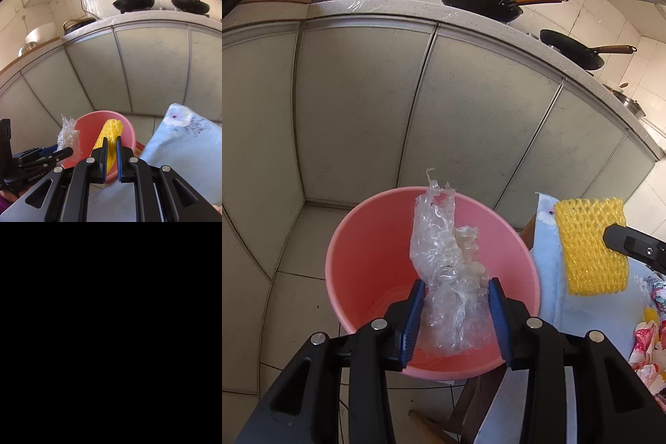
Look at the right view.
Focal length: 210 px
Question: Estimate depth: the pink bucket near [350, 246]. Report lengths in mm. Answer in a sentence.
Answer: From the viewpoint of this photo, the pink bucket near [350, 246] is 207 mm away.

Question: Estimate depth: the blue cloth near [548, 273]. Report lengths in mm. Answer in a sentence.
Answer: From the viewpoint of this photo, the blue cloth near [548, 273] is 235 mm away.

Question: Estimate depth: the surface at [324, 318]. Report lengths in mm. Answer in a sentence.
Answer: From the viewpoint of this photo, the surface at [324, 318] is 504 mm away.

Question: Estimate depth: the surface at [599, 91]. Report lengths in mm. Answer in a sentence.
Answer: From the viewpoint of this photo, the surface at [599, 91] is 443 mm away.

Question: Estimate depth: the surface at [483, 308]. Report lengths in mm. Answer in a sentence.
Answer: From the viewpoint of this photo, the surface at [483, 308] is 103 mm away.

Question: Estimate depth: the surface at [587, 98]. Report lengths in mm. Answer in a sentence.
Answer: From the viewpoint of this photo, the surface at [587, 98] is 481 mm away.

